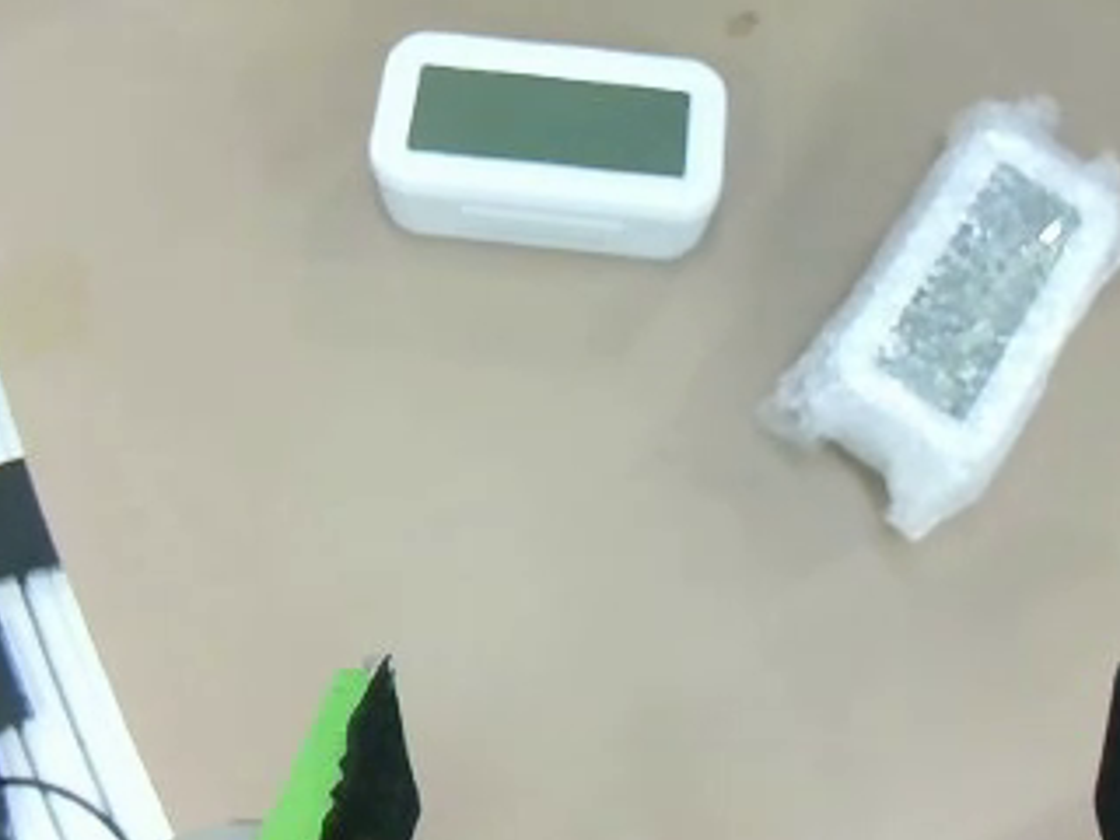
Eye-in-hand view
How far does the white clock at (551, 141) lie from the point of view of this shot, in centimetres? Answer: 48 centimetres
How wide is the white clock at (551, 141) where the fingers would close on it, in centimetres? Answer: 8 centimetres
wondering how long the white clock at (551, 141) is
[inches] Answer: 5 inches
